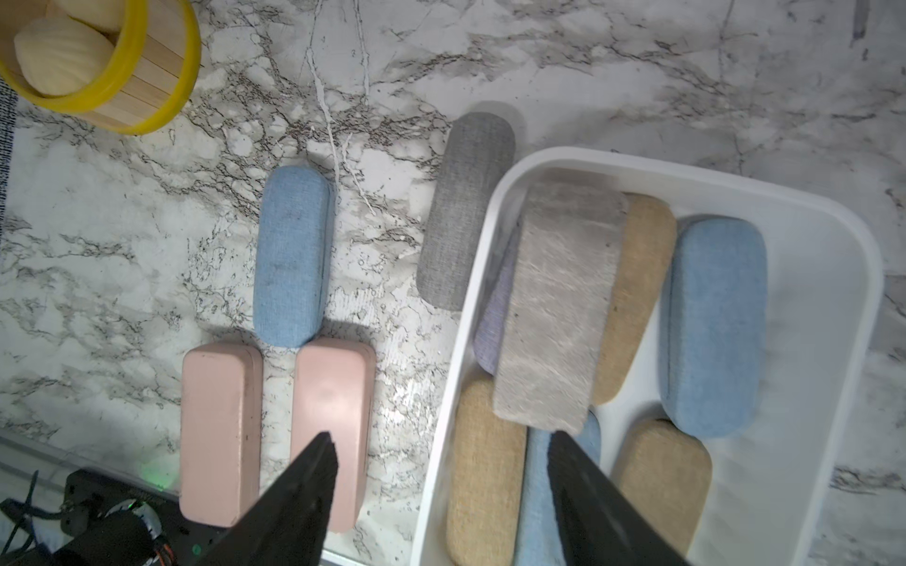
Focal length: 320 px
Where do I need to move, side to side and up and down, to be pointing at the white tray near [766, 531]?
8.8 in right, 6.2 in down.
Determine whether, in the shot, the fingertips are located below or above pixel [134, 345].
Below.
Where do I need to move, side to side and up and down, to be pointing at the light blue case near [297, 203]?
5.3 in left, 0.6 in up.
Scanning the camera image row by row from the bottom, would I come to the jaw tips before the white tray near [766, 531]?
No.
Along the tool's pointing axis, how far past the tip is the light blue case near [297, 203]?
Around 8.6 in.
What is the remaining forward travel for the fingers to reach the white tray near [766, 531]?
Around 2.5 in.
